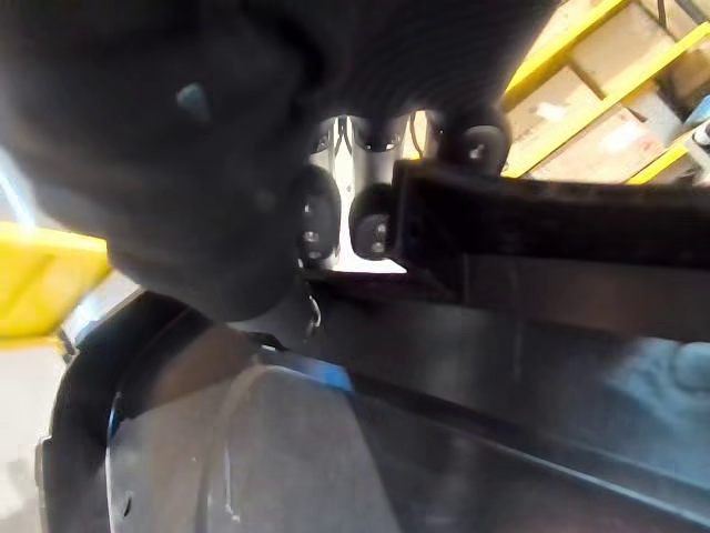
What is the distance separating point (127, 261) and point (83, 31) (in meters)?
0.04

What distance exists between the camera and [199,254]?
2.50 inches

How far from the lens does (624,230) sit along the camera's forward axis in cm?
8.2

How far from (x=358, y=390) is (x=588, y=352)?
0.241 feet

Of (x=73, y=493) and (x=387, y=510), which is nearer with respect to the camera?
(x=387, y=510)

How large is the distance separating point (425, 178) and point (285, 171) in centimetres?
3.2

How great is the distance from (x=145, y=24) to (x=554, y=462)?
5.08 inches

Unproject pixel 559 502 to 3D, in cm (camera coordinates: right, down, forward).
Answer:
(5.8, 6.1, 9.2)

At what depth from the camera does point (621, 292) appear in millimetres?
92

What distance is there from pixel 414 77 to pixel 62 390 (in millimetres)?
212

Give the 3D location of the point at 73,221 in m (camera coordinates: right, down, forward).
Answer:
(-0.045, -0.010, 0.056)

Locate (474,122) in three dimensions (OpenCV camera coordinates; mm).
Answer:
(29, -35, 76)

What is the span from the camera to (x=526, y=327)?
103 millimetres

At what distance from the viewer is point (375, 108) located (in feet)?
0.20

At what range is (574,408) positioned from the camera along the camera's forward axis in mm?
98

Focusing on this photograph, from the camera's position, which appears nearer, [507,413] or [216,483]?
[507,413]

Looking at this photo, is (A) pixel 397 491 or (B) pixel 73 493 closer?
(A) pixel 397 491

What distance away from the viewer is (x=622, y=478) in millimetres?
88

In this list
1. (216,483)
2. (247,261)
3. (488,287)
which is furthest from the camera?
(216,483)

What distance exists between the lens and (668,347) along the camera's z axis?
91 millimetres

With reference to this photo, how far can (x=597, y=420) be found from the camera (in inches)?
3.77

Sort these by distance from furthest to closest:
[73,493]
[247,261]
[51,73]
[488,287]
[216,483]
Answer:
[73,493] > [216,483] > [488,287] > [247,261] > [51,73]
